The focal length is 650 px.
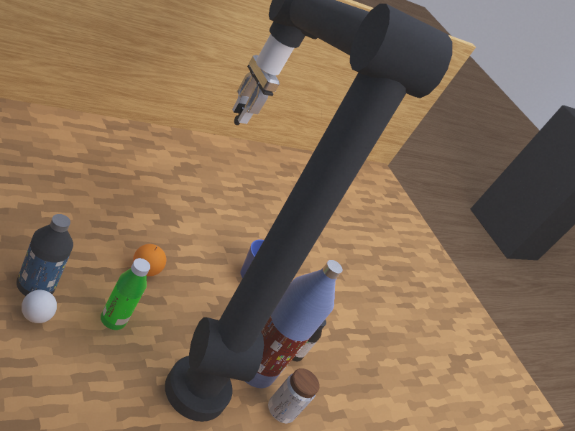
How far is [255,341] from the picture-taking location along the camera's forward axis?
1.076 m

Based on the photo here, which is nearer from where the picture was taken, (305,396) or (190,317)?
(305,396)

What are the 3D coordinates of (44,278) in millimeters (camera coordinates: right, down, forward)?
(-420, 109, 1114)

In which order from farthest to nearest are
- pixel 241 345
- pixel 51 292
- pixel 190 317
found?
pixel 190 317 → pixel 51 292 → pixel 241 345

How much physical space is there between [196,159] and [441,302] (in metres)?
0.767

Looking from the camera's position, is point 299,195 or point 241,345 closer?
point 299,195

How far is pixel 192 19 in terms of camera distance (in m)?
1.528

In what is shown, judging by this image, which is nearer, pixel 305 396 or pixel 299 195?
pixel 299 195

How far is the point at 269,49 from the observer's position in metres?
1.307

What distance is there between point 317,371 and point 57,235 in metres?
0.600

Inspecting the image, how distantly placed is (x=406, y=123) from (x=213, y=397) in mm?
1258

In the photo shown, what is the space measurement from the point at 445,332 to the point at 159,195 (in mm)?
804

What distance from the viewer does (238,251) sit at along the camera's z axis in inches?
59.29

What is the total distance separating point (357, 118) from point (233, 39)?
33.49 inches

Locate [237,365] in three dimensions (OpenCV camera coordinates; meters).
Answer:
(-0.082, 0.245, 1.056)

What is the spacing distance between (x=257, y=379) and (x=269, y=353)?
7.7 centimetres

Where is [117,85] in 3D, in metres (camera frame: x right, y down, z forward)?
(-0.417, -0.320, 1.585)

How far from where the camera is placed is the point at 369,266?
1.719 m

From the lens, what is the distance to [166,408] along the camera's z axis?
111.5 cm

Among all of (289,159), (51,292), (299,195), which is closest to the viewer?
(299,195)

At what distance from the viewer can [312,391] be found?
116.2cm

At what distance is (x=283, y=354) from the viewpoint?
3.875 feet

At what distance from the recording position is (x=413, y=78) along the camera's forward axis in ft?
2.692
